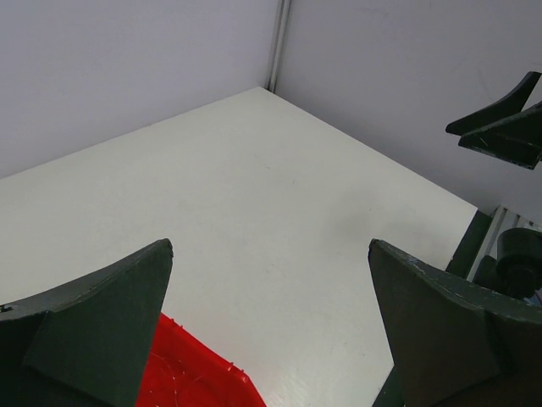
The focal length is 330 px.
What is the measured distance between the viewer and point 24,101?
1.837ft

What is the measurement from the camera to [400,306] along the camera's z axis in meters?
0.114

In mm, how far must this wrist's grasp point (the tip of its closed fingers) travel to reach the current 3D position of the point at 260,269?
413

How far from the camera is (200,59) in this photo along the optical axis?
2.635 ft

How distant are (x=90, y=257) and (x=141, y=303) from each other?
0.465m

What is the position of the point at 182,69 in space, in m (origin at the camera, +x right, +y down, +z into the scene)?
(-0.214, -0.328, 0.777)

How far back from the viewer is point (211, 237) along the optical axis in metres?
0.581

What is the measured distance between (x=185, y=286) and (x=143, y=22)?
51.4 cm

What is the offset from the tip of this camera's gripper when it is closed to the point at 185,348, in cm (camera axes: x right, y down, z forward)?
(-10.1, 14.6, 23.9)

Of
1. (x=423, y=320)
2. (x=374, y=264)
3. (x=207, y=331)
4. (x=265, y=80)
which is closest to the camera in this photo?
(x=423, y=320)

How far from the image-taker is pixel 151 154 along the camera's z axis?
709 mm

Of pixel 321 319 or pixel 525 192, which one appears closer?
pixel 321 319

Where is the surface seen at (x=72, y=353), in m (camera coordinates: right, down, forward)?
(-0.047, 0.033, 0.076)

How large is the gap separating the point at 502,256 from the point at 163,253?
0.549 m

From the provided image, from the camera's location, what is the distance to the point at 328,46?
2.944 feet

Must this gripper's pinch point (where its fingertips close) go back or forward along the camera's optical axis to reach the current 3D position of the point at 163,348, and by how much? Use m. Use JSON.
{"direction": "forward", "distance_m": 0.270}

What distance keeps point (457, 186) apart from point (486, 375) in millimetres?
892

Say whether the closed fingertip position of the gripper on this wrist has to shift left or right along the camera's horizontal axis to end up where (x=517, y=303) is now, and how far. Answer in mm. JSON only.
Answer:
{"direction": "right", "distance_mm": 61}

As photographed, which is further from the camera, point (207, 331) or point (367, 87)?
point (367, 87)

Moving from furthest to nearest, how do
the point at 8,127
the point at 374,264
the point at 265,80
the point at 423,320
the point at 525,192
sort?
the point at 265,80 > the point at 525,192 > the point at 8,127 > the point at 374,264 > the point at 423,320

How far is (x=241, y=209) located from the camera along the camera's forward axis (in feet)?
2.108

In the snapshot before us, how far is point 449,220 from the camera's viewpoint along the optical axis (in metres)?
0.732

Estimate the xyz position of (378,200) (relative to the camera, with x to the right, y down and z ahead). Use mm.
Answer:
(234, -18, 736)

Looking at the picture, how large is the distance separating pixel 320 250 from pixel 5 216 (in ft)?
1.745

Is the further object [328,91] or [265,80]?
[265,80]

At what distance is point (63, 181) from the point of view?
612mm

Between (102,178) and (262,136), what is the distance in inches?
15.04
